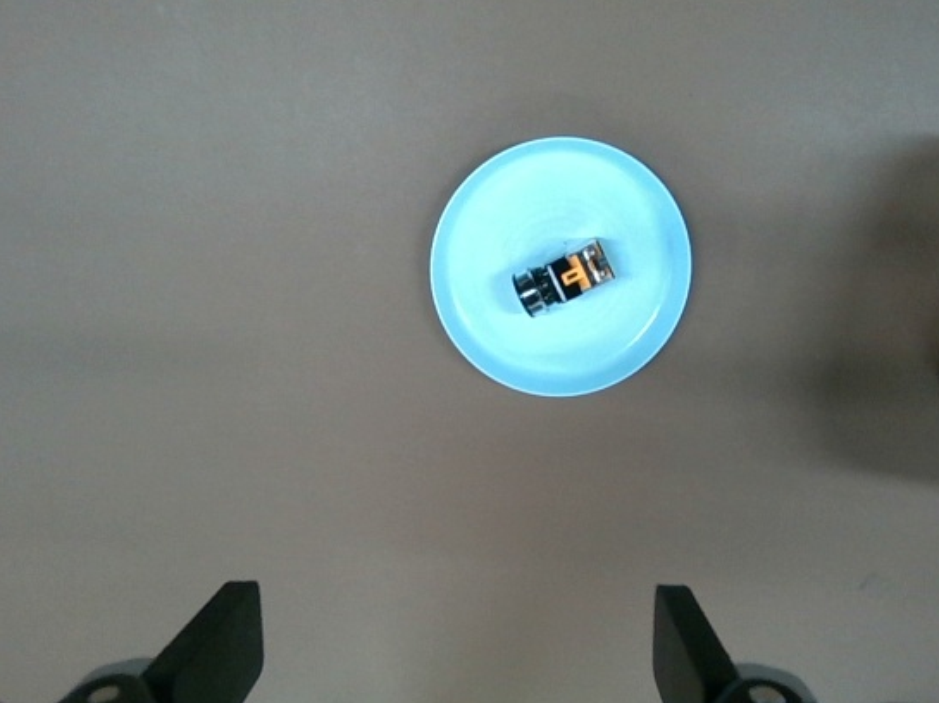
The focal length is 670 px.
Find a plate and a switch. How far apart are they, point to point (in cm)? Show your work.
Plate: pixel (503, 336), depth ≈ 50.9 cm
Switch: pixel (564, 279), depth ≈ 46.0 cm
Difference across the image ≈ 5.5 cm
Depth difference = 50.9 - 46.0 = 4.9 cm
Straight-line distance = √(difference across the image² + depth difference²) = √(5.5² + 4.9²) = 7.4 cm
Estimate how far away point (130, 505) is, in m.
0.574
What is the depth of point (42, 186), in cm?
49.6
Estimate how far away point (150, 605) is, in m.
0.605
